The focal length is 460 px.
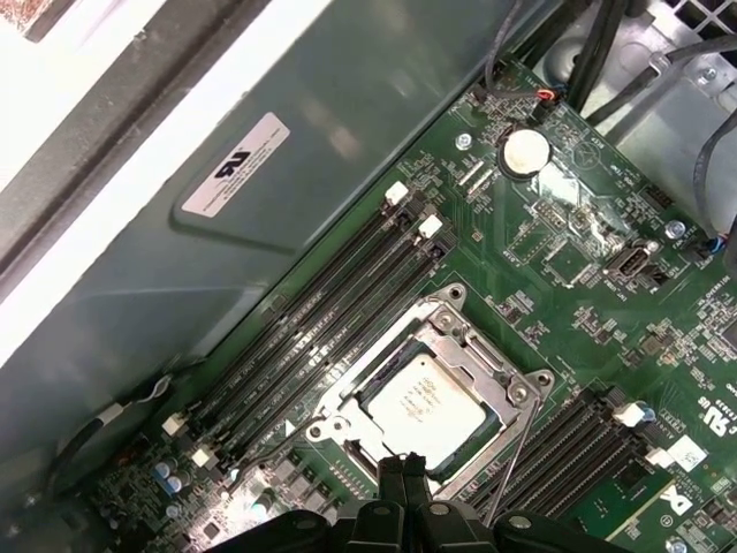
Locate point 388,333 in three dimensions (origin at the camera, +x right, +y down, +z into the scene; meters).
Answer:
(0.010, 0.023, 0.213)

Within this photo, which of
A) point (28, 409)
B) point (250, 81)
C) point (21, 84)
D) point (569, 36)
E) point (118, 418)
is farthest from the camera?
point (21, 84)

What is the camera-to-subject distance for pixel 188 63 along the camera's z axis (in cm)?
6.8

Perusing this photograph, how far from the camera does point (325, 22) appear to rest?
3.53 inches

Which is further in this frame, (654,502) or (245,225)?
(654,502)

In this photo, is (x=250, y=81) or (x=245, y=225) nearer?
(x=250, y=81)

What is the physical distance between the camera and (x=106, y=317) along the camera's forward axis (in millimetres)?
122

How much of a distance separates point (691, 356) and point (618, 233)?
2.48 inches

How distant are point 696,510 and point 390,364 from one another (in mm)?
149

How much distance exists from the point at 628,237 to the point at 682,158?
5.1cm

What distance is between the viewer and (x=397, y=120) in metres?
0.178

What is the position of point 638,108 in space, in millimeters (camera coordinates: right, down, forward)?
(129, -83, 215)

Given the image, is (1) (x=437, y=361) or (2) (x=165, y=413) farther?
(2) (x=165, y=413)

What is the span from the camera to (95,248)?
7.1 cm

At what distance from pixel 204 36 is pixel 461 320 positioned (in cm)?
16.4

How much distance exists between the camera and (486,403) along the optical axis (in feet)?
0.669

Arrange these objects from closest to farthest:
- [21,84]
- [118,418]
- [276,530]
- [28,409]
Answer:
[276,530]
[28,409]
[118,418]
[21,84]

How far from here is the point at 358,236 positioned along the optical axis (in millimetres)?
213

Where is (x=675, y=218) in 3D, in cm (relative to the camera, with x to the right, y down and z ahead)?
(13.6, -2.9, 20.0)

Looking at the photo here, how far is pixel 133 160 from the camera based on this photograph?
7.0 cm

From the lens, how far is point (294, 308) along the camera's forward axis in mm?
218

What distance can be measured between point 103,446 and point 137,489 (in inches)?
1.46

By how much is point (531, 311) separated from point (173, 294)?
151 millimetres
